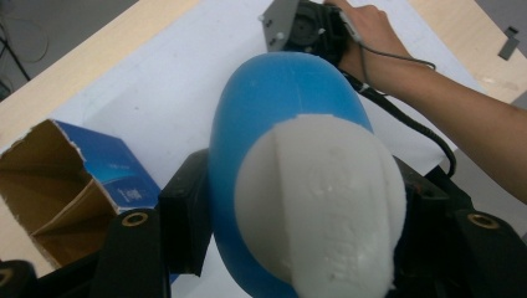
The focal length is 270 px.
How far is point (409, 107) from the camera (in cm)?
48.4
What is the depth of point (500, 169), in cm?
28.5
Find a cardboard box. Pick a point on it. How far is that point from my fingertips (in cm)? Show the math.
Where the fingertips would meet: at (286, 167), depth ≈ 11.4 cm
Cardboard box: at (76, 179), depth ≈ 46.3 cm
Forward = object depth − fingertip depth = 46.3 − 11.4 = 34.9 cm
Right of the fingertips ≈ -33.3 cm
Down from the fingertips ≈ 4.4 cm
Total distance = √(forward² + right² + down²) = √(34.9² + (-33.3)² + 4.4²) = 48.4 cm
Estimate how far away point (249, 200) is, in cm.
6.2
